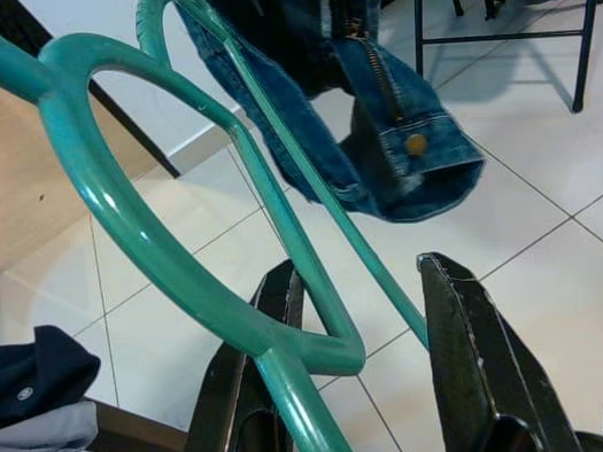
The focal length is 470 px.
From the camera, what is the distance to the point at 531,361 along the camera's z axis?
73 mm

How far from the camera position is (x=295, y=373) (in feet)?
0.231

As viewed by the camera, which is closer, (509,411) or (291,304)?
(509,411)

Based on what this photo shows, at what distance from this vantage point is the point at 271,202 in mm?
138

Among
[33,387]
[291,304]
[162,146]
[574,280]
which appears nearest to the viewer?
[291,304]

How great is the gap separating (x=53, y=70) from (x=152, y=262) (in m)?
0.032

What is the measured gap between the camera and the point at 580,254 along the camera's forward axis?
2.877 ft

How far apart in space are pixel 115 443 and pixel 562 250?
0.830 metres

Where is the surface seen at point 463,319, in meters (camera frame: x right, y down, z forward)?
(0.028, 0.016, 0.079)

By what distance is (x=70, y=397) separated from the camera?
0.420 meters

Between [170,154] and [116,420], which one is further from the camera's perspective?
[170,154]

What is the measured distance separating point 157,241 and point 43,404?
414 mm

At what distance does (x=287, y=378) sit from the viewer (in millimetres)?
69

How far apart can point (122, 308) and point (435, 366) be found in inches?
49.67

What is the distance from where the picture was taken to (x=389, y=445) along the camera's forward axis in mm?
827

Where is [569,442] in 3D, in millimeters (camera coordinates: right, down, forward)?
(36, 29, 61)

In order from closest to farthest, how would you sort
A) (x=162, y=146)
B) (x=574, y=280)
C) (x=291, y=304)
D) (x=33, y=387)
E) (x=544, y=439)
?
(x=544, y=439) → (x=291, y=304) → (x=33, y=387) → (x=574, y=280) → (x=162, y=146)

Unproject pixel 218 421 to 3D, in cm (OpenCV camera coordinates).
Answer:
(-1.2, 2.7, 6.6)

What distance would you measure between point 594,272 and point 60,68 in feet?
3.215

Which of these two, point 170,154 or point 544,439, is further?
point 170,154

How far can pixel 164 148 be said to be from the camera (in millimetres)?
1409

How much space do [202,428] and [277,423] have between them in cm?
1.1

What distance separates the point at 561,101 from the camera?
3.582 feet
